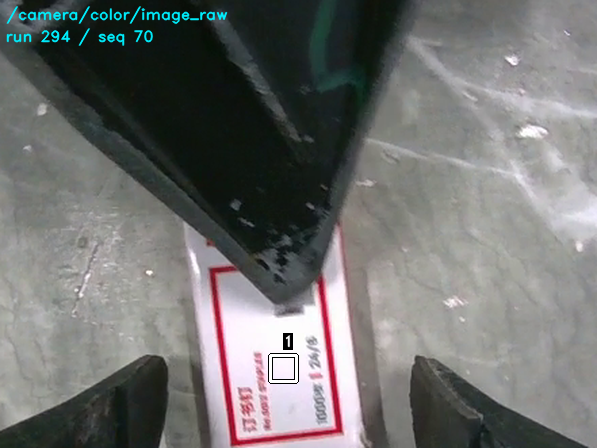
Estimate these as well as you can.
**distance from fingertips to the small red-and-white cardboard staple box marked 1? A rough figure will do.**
1 centimetre

